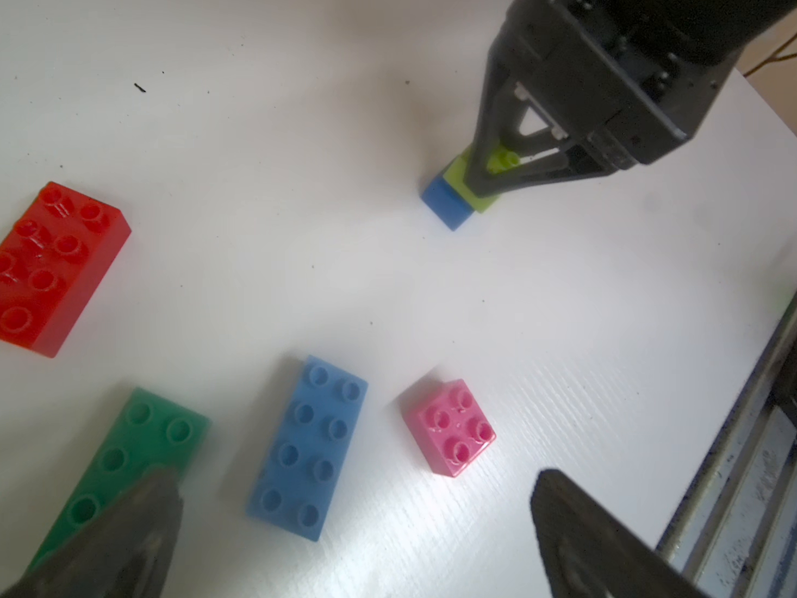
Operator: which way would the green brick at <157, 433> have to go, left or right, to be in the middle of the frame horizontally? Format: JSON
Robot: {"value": "right"}
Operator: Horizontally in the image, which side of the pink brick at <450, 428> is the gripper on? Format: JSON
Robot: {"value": "left"}
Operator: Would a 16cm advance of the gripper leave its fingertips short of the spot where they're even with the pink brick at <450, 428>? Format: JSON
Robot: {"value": false}
